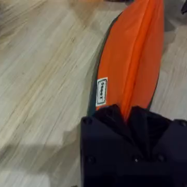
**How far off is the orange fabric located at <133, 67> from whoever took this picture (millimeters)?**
209 mm

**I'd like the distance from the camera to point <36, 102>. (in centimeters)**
26.8 cm

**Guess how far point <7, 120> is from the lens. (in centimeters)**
25.2 cm

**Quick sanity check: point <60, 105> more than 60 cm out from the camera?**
no

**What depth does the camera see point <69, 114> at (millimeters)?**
272 mm

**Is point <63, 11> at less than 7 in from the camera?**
no

